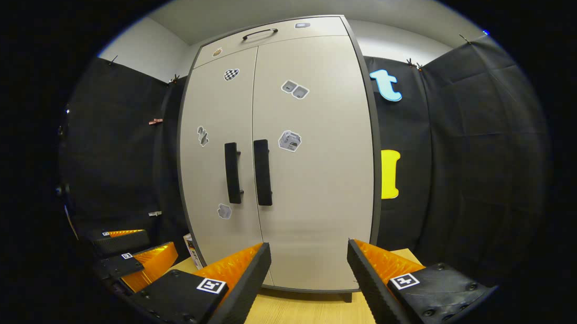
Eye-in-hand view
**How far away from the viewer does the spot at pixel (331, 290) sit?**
It's about 34.1 centimetres away.

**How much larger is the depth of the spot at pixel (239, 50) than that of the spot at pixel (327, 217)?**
It's 5.7 centimetres deeper.

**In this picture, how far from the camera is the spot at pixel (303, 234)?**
The depth is 34.7 centimetres.

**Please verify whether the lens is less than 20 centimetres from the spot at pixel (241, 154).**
no

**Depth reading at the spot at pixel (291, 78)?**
The depth is 34.6 centimetres.

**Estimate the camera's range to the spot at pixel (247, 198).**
37.7 centimetres from the camera.

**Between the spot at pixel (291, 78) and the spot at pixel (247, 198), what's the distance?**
Around 33.2 centimetres.

